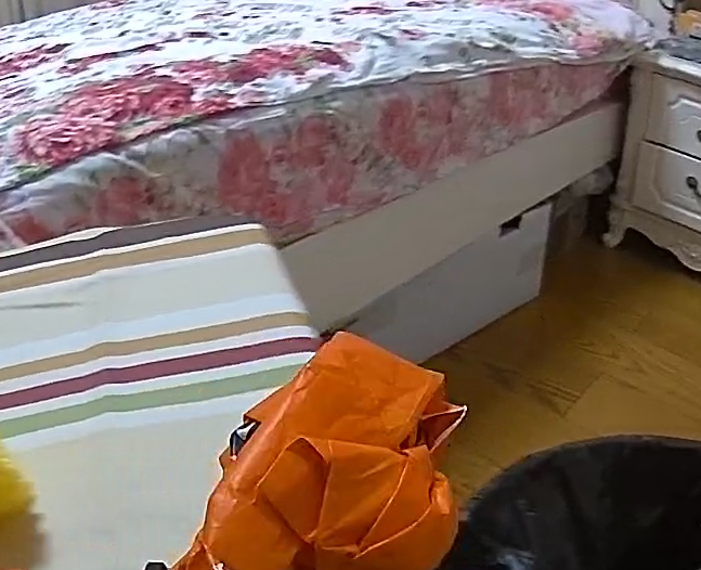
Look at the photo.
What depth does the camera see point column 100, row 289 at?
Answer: 34.7 centimeters.
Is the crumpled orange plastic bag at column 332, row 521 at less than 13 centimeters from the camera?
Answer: Yep.
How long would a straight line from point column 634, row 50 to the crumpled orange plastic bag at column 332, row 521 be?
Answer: 164.3 centimeters.
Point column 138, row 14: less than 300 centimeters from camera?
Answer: Yep.
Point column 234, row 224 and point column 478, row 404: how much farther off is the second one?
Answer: 82.2 centimeters.
